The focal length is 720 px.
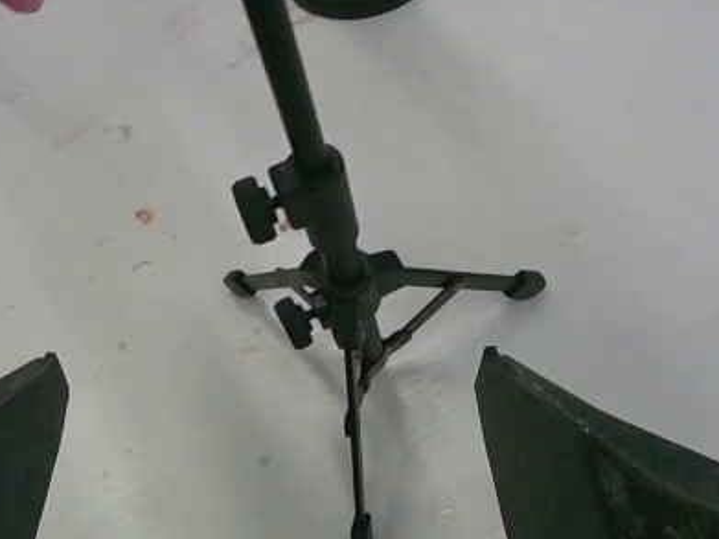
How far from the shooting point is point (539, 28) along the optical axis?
1.522 feet

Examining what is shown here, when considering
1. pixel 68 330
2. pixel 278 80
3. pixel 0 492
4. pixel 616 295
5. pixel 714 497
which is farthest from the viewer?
pixel 68 330

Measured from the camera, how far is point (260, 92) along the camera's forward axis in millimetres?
470

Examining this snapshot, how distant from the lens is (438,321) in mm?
373

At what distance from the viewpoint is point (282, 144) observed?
0.45 m

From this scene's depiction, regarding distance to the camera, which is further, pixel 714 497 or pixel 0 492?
pixel 0 492

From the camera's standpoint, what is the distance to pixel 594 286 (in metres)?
0.37

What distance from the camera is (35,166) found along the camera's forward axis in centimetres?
46.5

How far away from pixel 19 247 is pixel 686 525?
0.44 metres

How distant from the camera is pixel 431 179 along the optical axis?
0.42 meters

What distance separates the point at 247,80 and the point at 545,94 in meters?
0.19

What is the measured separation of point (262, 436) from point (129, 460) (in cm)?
6.9

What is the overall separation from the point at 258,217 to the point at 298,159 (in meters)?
0.02

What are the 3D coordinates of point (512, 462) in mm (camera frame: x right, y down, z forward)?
(27, 34, 129)

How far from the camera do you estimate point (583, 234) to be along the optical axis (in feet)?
1.27

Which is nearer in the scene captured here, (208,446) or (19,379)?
(19,379)

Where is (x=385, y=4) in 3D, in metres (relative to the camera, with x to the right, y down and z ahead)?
(0.017, -0.177, 0.487)
